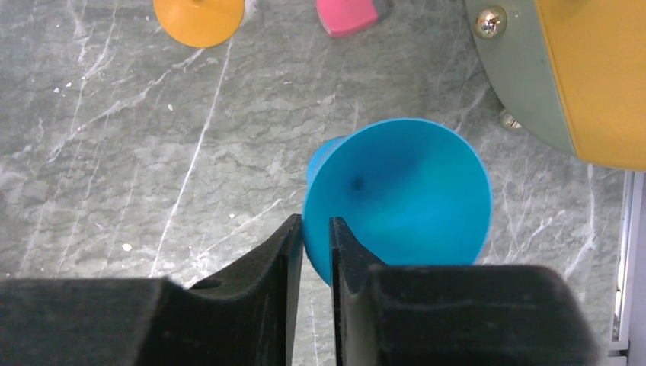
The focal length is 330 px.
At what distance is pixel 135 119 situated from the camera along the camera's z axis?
28.3 cm

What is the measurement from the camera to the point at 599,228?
33.1 cm

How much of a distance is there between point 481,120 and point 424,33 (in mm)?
96

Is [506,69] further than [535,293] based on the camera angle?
Yes

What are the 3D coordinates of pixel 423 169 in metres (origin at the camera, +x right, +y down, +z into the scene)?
(0.051, -0.006, 0.180)

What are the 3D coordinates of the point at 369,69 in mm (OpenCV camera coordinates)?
(36, -100, 295)

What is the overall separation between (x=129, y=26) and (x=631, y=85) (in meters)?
0.35

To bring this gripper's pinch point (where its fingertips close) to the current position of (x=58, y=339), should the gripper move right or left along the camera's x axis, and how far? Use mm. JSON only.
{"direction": "left", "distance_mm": 19}

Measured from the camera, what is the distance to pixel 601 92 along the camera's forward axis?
0.604 feet

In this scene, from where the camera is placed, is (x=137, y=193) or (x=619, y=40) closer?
(x=619, y=40)

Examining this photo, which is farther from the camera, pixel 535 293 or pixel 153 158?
pixel 153 158

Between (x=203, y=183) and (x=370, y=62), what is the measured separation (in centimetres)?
18.4

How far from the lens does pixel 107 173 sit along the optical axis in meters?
0.29

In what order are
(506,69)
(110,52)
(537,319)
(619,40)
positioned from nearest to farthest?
(537,319)
(619,40)
(506,69)
(110,52)

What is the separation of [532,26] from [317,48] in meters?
0.16

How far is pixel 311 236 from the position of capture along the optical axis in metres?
0.15

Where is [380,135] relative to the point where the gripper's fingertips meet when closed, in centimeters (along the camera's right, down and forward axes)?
(3.2, -4.2, 1.8)

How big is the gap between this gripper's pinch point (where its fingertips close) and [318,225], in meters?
0.01

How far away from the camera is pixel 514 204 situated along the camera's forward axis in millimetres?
321

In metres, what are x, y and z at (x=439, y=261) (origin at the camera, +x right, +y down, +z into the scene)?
(0.055, 0.039, 0.162)

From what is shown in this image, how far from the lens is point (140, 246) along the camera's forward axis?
0.969 ft

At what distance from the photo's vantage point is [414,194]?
0.609 ft

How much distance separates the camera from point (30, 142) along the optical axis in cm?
27.8

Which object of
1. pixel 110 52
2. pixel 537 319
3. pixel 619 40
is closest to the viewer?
pixel 537 319

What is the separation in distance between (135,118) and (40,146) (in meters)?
0.08

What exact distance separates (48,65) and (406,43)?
0.31m

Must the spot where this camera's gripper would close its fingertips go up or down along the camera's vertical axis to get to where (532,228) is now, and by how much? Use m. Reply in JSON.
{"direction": "down", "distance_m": 0.028}
